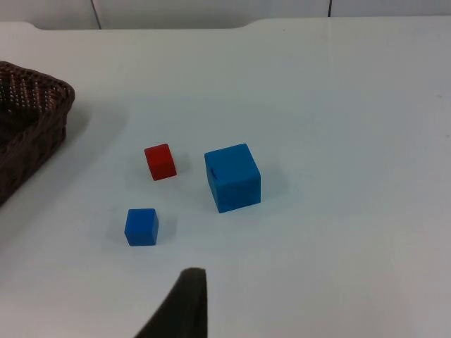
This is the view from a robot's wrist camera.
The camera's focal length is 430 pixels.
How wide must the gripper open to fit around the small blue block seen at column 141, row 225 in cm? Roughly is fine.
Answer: 3 cm
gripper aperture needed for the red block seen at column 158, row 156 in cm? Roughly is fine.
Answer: 3 cm
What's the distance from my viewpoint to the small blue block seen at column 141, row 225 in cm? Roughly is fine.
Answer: 44 cm
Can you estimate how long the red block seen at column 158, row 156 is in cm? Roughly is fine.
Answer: 4 cm
